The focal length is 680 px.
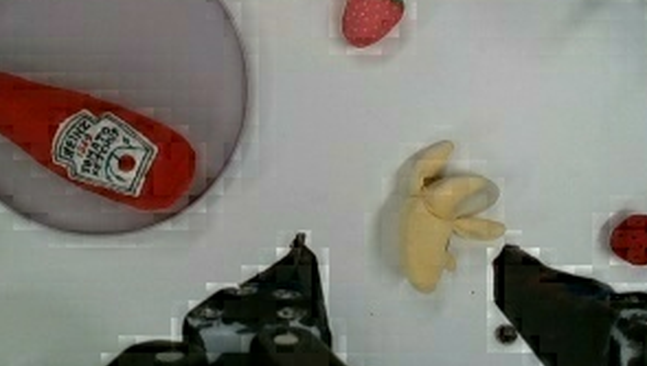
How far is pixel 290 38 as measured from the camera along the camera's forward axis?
0.582 metres

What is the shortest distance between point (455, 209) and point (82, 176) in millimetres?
309

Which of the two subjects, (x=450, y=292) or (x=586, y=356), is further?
(x=450, y=292)

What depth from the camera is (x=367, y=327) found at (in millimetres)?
594

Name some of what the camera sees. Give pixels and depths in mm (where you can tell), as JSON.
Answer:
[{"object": "white table", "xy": [132, 334]}, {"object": "banana", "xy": [439, 213], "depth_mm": 587}]

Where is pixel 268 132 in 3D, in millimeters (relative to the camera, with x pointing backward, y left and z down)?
(-584, 47, -44)

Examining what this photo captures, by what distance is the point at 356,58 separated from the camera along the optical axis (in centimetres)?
58.4

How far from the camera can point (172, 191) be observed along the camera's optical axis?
20.59 inches

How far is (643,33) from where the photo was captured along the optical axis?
608 millimetres

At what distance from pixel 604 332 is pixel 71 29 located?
1.673 feet

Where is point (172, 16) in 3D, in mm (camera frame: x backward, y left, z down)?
(-563, 128, -142)

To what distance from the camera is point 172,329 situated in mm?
581

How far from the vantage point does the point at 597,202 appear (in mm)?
607

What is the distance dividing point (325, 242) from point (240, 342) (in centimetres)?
47.7

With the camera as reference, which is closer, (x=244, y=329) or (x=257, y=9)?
(x=244, y=329)

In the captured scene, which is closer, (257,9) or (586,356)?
(586,356)

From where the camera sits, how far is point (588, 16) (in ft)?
1.981

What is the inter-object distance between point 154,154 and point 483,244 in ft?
0.954
